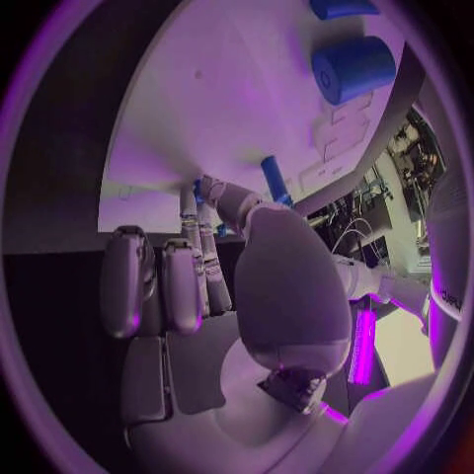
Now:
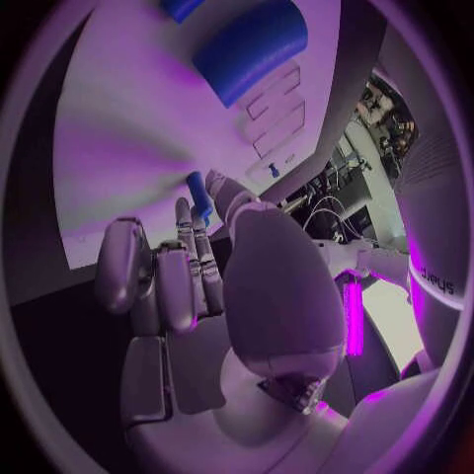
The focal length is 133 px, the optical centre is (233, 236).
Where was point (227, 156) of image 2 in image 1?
[295, 152]
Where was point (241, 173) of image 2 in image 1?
[296, 174]
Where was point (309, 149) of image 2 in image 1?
[351, 166]
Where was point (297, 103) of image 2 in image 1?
[363, 120]
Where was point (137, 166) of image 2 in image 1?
[226, 125]
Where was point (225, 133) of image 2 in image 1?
[304, 129]
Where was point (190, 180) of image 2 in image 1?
[267, 163]
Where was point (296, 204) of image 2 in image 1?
[317, 222]
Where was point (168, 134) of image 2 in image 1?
[267, 106]
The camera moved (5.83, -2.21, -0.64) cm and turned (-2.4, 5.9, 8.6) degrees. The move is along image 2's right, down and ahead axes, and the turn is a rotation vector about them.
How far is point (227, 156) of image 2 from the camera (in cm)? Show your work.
Match in image 1: (295, 152)
Lens distortion: too large to triangulate
Depth ≈ 15.7 cm
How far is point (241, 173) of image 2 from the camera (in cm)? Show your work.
Match in image 1: (296, 174)
Lens distortion: too large to triangulate
Depth ≈ 20.9 cm
